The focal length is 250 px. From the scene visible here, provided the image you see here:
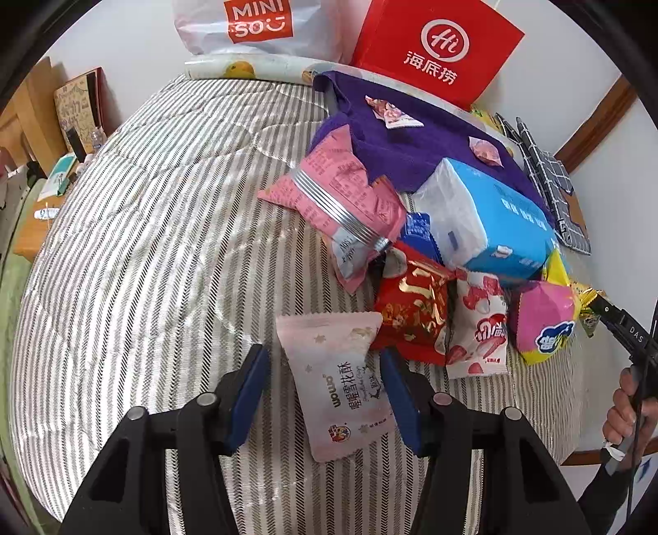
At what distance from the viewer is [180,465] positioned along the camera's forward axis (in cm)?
4.5

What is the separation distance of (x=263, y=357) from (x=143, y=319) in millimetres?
73

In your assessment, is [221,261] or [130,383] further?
[221,261]

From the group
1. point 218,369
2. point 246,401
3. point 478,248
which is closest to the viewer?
point 246,401

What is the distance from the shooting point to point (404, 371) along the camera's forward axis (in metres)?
0.093

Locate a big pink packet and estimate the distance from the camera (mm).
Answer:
[341,202], 124 mm

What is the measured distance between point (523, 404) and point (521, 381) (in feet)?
0.069

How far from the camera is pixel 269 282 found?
0.143 meters

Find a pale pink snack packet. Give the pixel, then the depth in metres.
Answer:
(337, 379), 0.119 metres

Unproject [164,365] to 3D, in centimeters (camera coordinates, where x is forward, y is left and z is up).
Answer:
(10.7, 8.3, -4.1)

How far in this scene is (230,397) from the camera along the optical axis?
0.077m

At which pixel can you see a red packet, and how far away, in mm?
[411,313], 132 mm

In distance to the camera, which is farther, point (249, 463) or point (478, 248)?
point (478, 248)

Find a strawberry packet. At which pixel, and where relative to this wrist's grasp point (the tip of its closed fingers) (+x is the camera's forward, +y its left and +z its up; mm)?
(479,329), offset (4, -97, 8)

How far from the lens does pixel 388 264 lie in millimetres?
148

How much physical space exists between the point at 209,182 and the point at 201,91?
19.9 cm

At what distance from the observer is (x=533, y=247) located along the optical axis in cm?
14.4

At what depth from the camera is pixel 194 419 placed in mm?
63

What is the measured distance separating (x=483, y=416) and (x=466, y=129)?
43.5cm

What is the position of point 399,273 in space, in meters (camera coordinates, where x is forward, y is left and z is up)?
(0.140, -0.042, 0.007)

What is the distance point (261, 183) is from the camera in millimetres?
176
